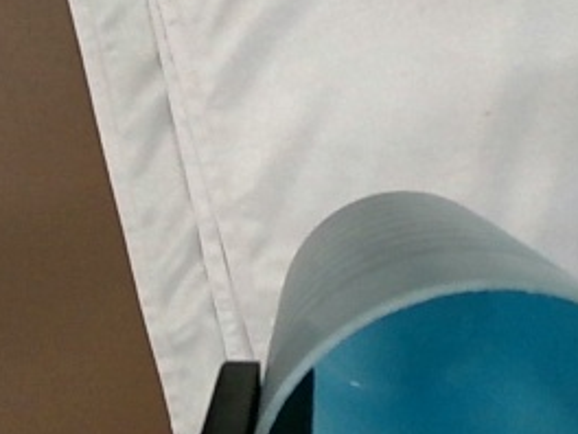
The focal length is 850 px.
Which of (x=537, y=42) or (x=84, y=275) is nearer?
(x=537, y=42)

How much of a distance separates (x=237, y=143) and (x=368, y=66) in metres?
0.084

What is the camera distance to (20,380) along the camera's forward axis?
508 mm

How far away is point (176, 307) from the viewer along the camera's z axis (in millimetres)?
497

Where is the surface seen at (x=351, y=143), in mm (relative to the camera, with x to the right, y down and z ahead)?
(35, -42, 474)

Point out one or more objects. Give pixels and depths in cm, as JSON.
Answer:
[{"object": "blue cup", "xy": [487, 402], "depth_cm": 20.9}]

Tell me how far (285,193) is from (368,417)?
0.272 metres

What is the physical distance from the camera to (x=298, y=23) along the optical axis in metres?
0.456

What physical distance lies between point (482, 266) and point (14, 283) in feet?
1.311

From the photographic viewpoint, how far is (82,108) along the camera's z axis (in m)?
0.468

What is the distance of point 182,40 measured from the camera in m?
0.456

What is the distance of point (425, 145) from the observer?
476 mm

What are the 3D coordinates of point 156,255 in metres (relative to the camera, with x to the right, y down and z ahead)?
(-0.075, 0.021, 0.489)

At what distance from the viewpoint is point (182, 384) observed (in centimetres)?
50.9

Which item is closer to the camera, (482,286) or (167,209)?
(482,286)

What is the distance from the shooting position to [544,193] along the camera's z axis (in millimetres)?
485

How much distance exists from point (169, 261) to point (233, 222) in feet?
0.140

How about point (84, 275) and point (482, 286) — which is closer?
point (482, 286)
